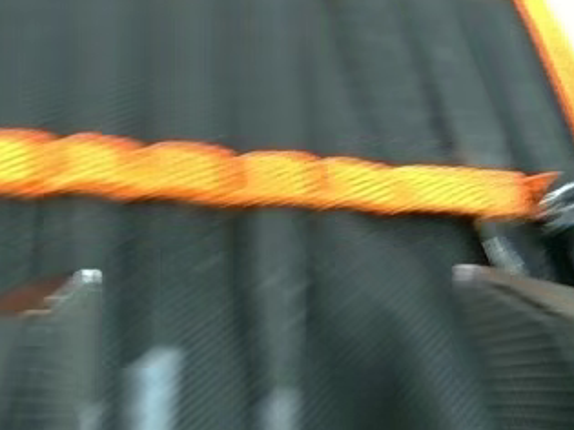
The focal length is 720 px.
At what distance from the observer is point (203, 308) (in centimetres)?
12.5

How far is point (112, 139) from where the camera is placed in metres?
0.13

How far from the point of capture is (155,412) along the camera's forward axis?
0.358 feet

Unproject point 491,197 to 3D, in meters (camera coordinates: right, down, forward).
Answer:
(0.043, -0.004, 0.156)

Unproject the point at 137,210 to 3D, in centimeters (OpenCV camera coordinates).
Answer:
(-2.8, -0.1, 13.1)

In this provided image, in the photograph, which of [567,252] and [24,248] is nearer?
[24,248]

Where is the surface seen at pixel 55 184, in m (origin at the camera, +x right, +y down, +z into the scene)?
(-0.042, -0.005, 0.125)

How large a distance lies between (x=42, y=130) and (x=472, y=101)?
99mm

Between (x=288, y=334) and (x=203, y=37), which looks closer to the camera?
(x=288, y=334)

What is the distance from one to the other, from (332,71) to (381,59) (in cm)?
1.5

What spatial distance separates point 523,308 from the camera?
0.275 ft

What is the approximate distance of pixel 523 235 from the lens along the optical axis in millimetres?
155

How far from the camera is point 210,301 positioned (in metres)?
0.13

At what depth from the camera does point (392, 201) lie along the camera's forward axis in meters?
0.15

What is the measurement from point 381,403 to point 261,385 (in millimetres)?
19

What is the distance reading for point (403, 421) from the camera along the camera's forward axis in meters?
0.12

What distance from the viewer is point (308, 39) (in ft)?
0.57

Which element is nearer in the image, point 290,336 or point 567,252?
point 290,336

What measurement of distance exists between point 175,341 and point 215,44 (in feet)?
0.24

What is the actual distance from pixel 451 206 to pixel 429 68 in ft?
0.14
